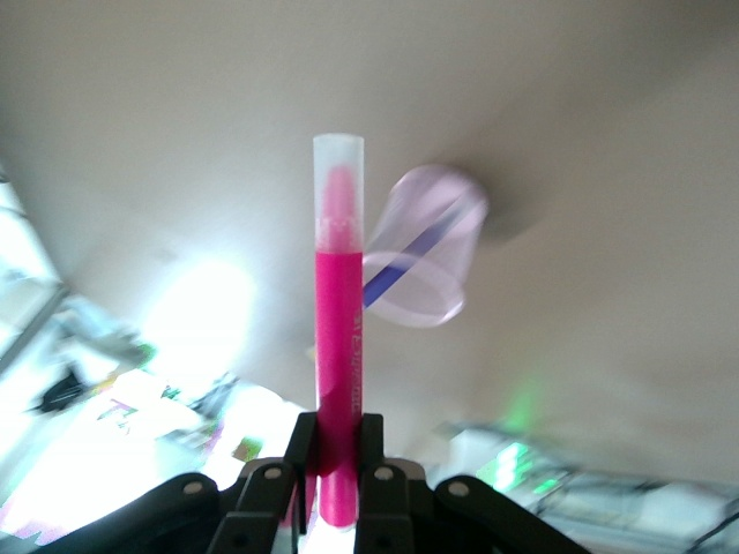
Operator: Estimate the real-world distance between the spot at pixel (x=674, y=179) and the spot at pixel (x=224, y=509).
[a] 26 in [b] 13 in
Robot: [b]
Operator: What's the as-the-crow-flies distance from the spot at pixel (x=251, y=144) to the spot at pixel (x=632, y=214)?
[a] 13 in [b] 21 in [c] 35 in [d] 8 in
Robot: [a]
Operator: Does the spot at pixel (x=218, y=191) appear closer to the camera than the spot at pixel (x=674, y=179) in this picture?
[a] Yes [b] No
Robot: [b]
